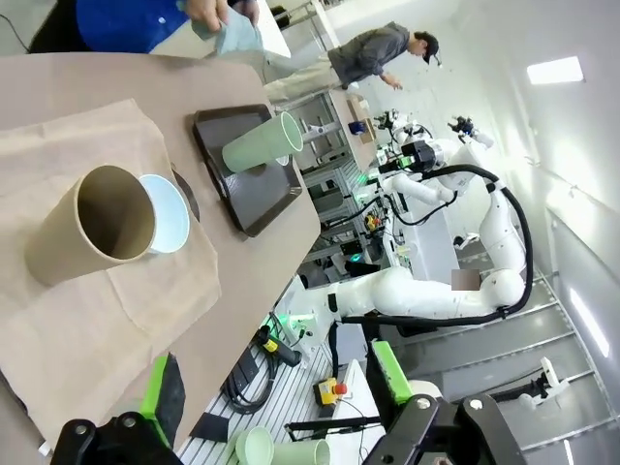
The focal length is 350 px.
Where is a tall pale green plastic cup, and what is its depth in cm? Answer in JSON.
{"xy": [274, 139], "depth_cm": 67.0}
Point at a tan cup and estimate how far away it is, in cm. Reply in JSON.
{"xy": [100, 228], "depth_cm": 33.0}
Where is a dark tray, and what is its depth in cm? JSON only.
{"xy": [257, 194], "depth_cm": 83.1}
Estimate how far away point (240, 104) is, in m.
0.883
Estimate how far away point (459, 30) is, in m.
3.649
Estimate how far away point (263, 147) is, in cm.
68.9
